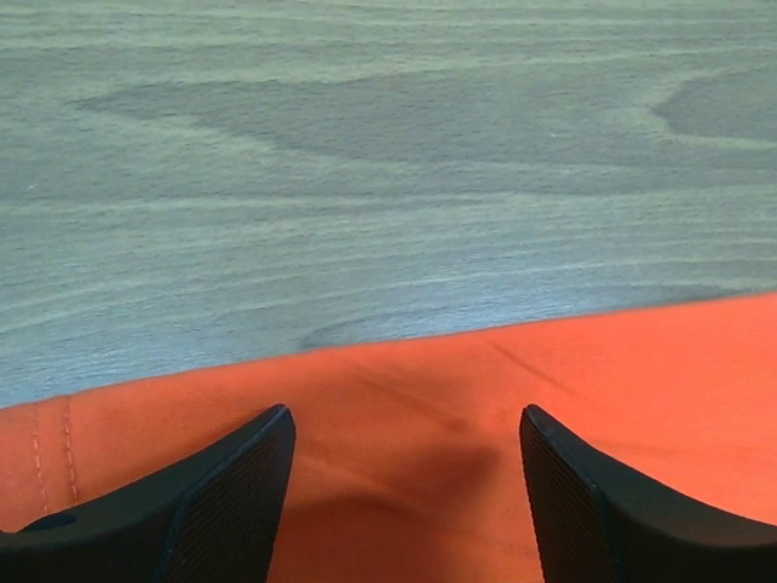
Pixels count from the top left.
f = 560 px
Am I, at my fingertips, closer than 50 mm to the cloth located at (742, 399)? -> No.
